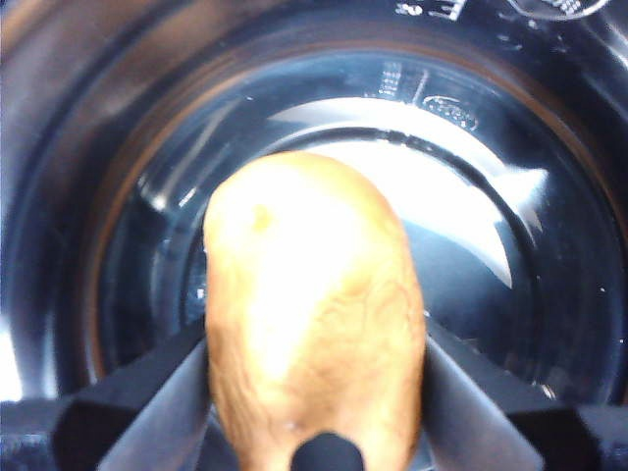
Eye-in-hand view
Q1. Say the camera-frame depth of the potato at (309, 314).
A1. 3.2 inches

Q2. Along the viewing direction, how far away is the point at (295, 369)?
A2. 3.1 inches

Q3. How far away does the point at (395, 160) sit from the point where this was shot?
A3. 7.2 inches

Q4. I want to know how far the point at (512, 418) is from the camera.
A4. 2.7 inches

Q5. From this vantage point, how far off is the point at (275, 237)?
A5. 3.4 inches

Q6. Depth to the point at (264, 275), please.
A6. 3.3 inches

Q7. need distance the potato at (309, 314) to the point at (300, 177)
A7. 1.1 inches

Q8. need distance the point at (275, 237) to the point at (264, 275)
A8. 0.3 inches

